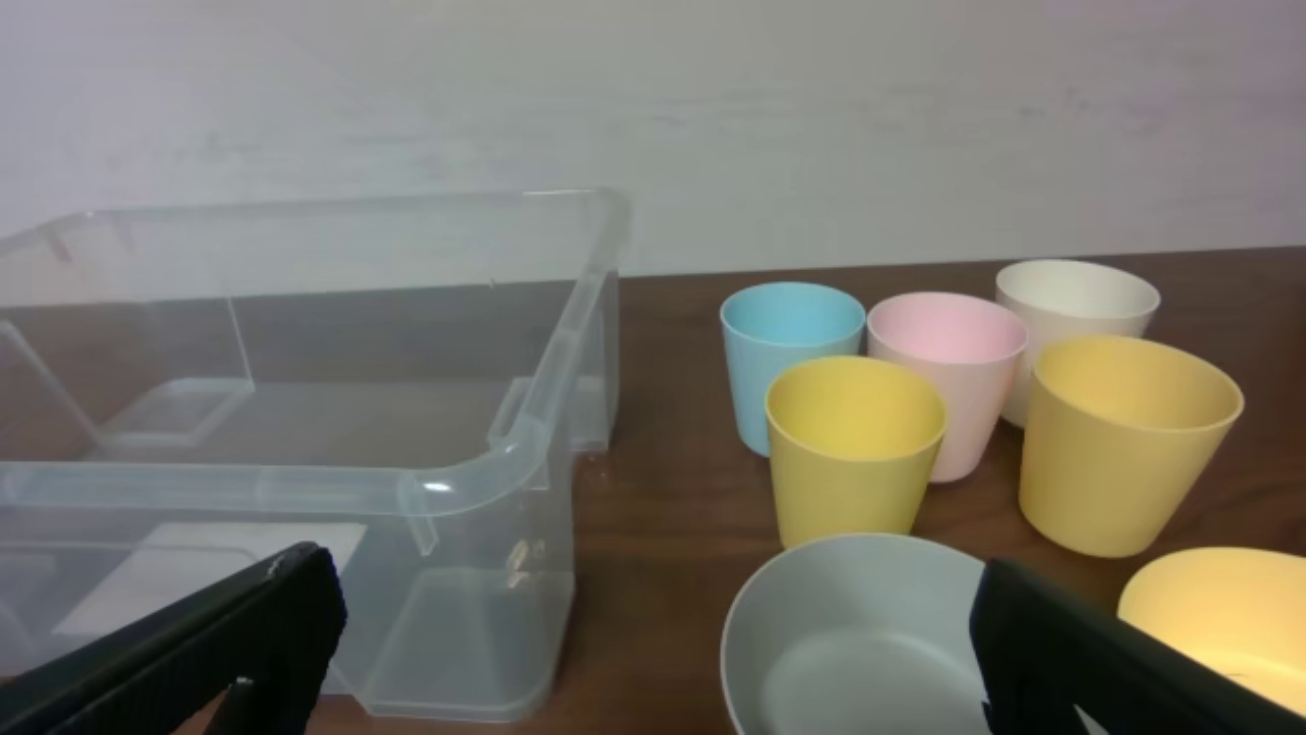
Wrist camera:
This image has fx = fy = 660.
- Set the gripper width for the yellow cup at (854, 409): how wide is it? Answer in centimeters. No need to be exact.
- Best guess: 7 centimeters.
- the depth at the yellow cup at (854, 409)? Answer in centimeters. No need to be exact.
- Looks like 31 centimeters.
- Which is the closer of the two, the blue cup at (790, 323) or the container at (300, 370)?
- The blue cup, by the look of it.
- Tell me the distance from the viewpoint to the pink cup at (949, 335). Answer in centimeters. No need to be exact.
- About 36 centimeters from the camera.
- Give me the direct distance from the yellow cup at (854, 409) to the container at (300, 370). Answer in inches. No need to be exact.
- Approximately 15 inches.
